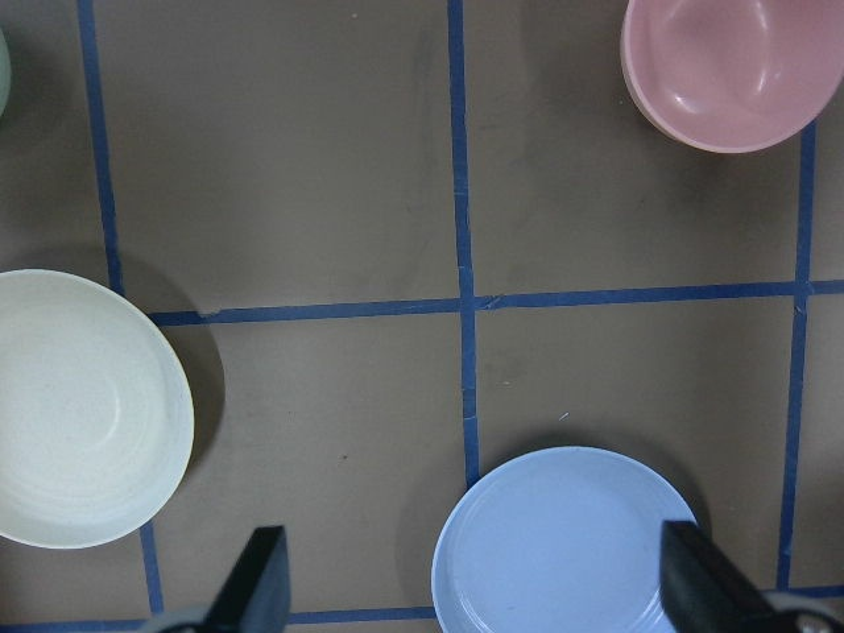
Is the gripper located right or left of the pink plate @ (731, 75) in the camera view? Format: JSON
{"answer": "left"}
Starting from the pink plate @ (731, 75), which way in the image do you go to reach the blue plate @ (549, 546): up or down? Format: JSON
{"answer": "down"}
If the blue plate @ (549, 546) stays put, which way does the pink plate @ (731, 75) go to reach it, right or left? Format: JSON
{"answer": "left"}
